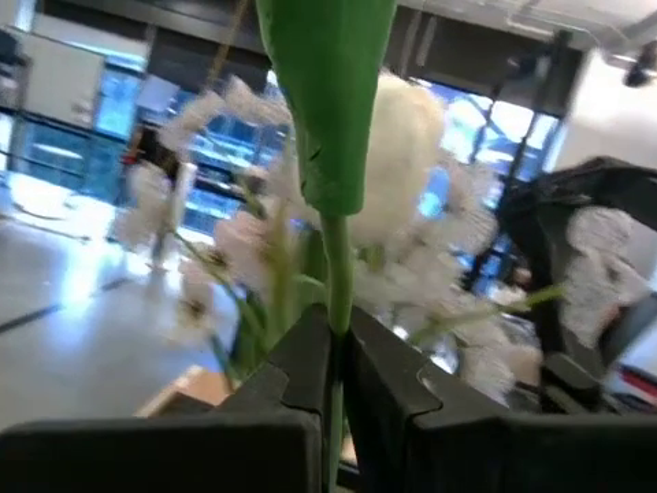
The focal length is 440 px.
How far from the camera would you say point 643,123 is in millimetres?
4356

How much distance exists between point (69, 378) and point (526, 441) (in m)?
2.115

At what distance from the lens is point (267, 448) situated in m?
0.035

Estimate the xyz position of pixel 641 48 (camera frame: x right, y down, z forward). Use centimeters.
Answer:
(276.4, -175.8, 414.3)

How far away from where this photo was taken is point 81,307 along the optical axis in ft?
7.882

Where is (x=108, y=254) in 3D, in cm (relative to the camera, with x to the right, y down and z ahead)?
(-174.5, 5.9, 338.1)

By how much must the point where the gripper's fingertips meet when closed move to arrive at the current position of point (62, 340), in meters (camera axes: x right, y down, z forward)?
(-1.277, 0.428, 1.903)

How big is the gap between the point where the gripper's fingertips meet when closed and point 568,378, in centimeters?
25.8

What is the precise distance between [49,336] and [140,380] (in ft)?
1.711

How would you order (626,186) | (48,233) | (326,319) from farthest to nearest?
(48,233) → (626,186) → (326,319)

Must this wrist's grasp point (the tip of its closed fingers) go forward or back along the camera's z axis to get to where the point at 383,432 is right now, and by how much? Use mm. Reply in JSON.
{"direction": "back", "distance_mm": 41}

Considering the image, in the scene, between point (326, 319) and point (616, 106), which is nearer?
point (326, 319)

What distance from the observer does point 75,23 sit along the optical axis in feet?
14.954

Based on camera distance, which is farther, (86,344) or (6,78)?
(6,78)

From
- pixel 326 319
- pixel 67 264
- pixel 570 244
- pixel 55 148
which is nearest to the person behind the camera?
pixel 326 319

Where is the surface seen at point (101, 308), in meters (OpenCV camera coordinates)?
(-1.318, 0.361, 2.469)

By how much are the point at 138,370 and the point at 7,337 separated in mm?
600

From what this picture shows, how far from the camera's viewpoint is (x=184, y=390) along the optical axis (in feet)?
1.667

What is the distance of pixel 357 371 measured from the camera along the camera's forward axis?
0.083 metres

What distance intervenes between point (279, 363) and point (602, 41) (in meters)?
5.439

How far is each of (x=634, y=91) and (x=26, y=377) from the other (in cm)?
529.3

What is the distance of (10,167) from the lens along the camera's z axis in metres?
4.186

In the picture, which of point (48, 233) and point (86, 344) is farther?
point (48, 233)

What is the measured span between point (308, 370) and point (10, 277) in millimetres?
3040

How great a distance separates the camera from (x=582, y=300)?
43.4cm

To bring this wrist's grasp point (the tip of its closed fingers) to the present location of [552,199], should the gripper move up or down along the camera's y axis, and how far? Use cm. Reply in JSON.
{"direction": "up", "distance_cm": 6.9}

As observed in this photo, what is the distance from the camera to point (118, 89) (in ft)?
14.397
